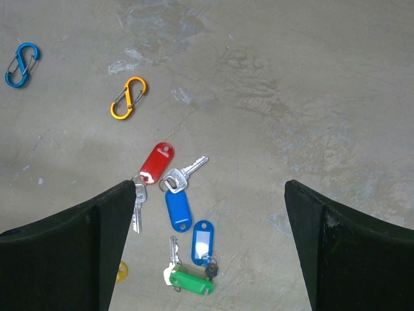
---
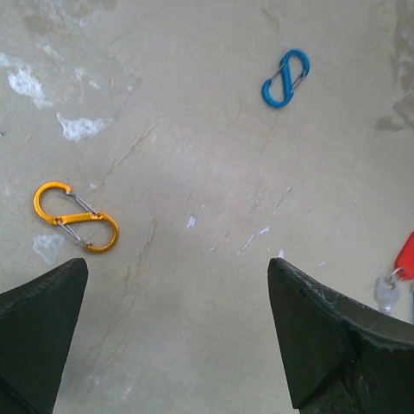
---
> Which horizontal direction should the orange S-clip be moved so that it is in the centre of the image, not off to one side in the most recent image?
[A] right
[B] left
[A]
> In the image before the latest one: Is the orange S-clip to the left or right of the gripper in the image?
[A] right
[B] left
[B]
